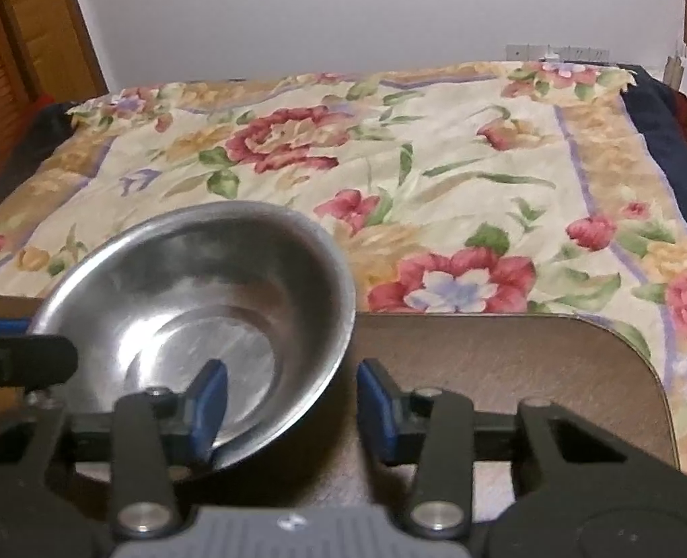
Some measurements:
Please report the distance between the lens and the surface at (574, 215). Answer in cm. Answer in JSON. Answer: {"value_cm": 64}
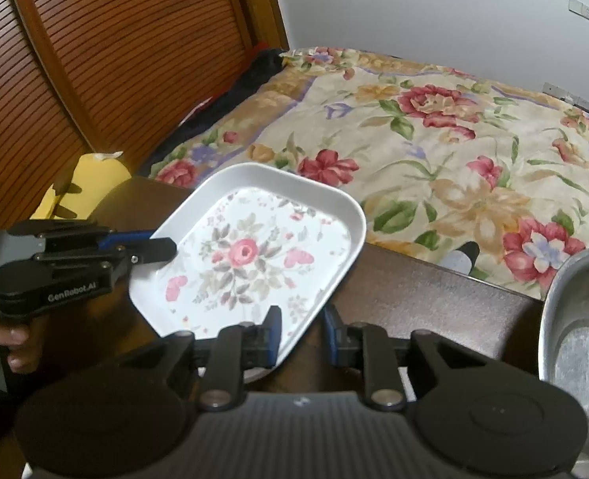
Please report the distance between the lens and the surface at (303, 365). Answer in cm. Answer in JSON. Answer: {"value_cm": 14}
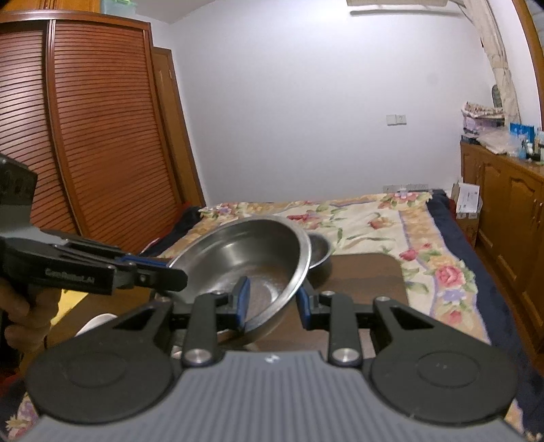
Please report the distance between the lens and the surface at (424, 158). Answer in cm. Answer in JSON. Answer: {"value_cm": 173}
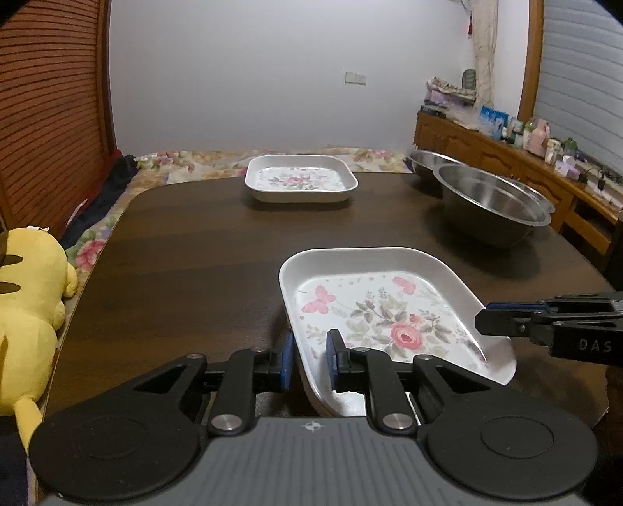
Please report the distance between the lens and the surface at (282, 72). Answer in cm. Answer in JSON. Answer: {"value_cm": 164}
